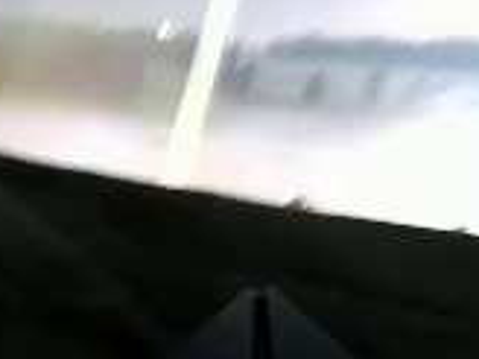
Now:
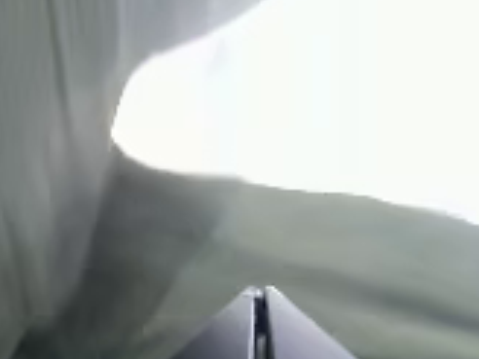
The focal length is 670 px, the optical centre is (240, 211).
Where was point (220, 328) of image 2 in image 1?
on the gripper
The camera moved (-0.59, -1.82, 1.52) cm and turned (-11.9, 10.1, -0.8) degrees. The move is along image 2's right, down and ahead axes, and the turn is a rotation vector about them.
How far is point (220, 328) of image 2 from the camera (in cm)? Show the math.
Same point in image 1: it moves with the camera, so can't triangulate
Depth ≈ 16.3 cm
